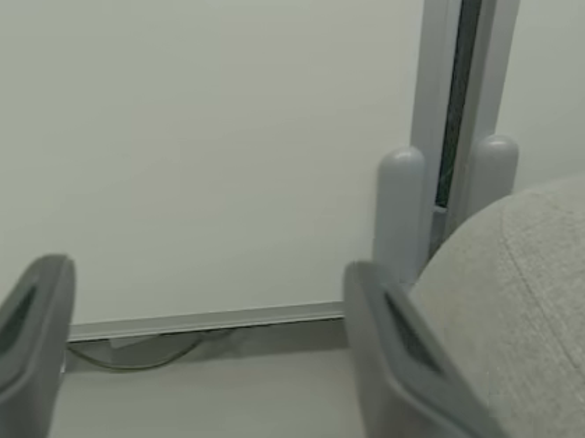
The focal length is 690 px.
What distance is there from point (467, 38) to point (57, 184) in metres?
0.36

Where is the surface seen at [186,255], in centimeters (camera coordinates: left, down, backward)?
(9.9, 3.4, -62.1)

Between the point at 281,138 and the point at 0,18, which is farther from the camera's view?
the point at 281,138

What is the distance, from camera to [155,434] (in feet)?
2.07

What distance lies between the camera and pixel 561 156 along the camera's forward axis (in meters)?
0.64

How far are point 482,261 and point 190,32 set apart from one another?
0.30 m

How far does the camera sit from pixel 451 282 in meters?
0.33

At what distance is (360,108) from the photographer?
1.892ft

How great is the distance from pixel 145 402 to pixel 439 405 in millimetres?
633

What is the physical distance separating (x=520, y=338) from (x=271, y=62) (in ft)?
1.10

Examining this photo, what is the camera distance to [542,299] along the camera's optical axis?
0.28 m

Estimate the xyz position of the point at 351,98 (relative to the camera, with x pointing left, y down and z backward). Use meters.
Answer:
(-0.046, -0.098, -0.571)

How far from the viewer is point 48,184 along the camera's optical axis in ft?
1.84

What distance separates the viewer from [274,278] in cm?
65.2

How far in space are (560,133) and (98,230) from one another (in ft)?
1.37

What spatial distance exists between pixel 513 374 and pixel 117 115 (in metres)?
0.39

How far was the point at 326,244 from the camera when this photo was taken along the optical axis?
64.2 cm

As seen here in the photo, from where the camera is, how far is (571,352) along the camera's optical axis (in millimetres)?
249

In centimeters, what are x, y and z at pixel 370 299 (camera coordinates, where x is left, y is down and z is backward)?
(-1.1, 1.1, -9.7)
